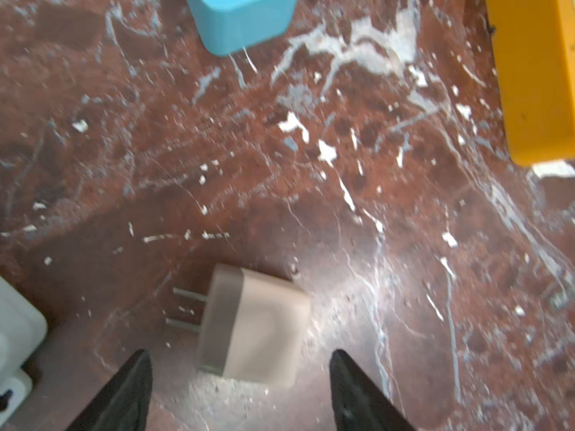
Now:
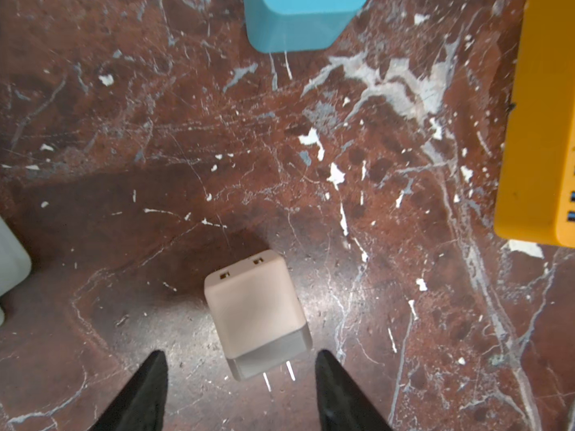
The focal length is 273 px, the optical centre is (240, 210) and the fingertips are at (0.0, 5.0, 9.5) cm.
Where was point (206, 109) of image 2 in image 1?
[180, 126]
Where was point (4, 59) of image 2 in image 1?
out of view
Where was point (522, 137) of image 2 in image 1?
[512, 57]
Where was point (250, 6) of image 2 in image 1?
[197, 15]
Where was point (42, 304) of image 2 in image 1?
[66, 360]
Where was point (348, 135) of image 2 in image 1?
[328, 108]
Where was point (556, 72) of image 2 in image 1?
out of view
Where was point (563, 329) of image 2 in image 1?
out of view
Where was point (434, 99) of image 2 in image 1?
[408, 48]
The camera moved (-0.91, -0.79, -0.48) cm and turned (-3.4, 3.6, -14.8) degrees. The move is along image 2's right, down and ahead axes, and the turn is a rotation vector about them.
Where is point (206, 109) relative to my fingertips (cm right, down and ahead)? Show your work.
Same point in image 1: (180, 126)
Lens distortion: small
Without the rotation = (180, 126) rotated by (3.4, -3.6, 14.8) degrees = (187, 91)
Parallax in x = 187 - 206 = -19 px
Pixels from centre = 187 - 240 = -53 px
Depth = (focal length * move right - pixels from centre * move ahead) / parallax = (273 * (-0.91) - (-53) * (-0.48)) / (-19) = (-248.43 - 25.44) / (-19) = -273.87 / (-19) = 14.4 cm
Right of the camera ≈ -1.8 cm
Down from the camera ≈ -5.0 cm
Offset = (right, down, depth) - fingertips = (-1.8, -5.0, 14.4) - (0.0, 5.0, 9.5) = (-1.8, -10.0, 4.9) cm
Between the fingers? no
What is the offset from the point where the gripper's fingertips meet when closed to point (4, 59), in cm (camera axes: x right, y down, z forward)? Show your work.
Same point in image 1: out of view, so can't triangulate
Estimated depth ≈ 12.8 cm
Right of the camera ≈ -11.1 cm
Down from the camera ≈ -6.6 cm
Offset = (right, down, depth) - fingertips = (-11.1, -6.6, 12.8) - (0.0, 5.0, 9.5) = (-11.1, -11.6, 3.3) cm
Between the fingers? no
